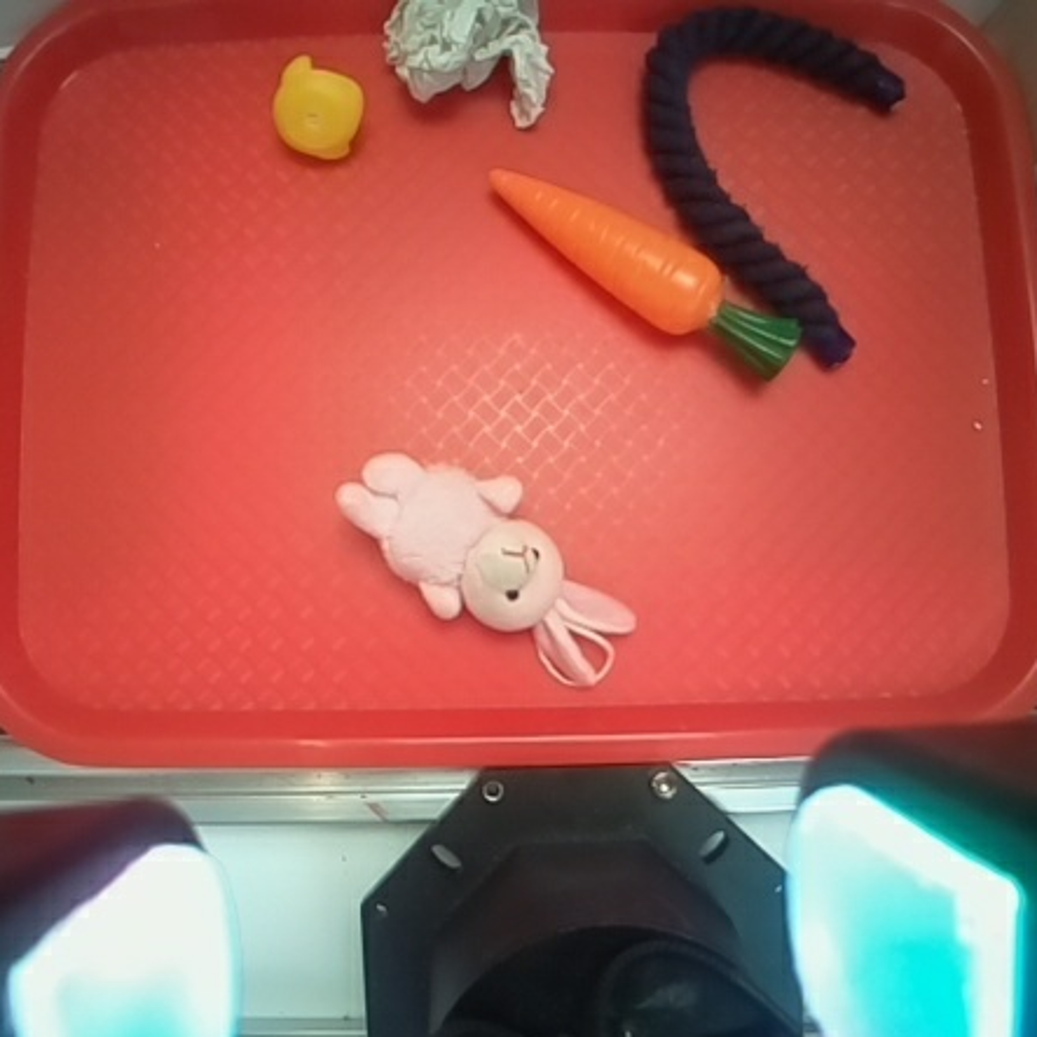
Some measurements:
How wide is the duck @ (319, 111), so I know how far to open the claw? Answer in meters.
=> 0.033
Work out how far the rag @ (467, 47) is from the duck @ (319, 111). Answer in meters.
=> 0.057
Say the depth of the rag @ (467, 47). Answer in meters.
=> 0.261
